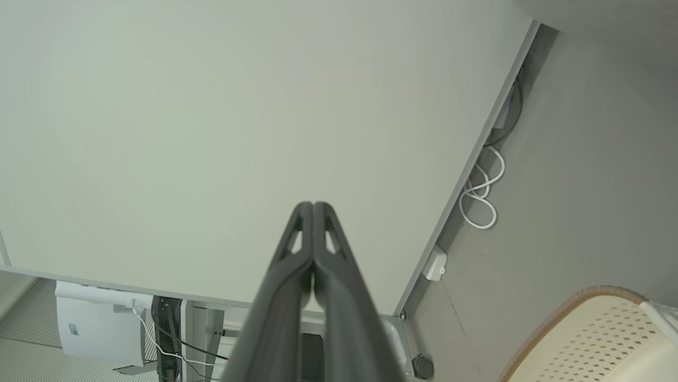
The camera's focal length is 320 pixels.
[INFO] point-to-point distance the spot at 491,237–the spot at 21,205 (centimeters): 117.6
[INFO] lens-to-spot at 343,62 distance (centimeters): 65.6
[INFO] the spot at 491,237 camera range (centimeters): 79.0
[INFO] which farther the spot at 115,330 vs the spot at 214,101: spot at 115,330
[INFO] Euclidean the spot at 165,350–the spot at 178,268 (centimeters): 46.3
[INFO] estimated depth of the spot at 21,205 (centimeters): 73.7
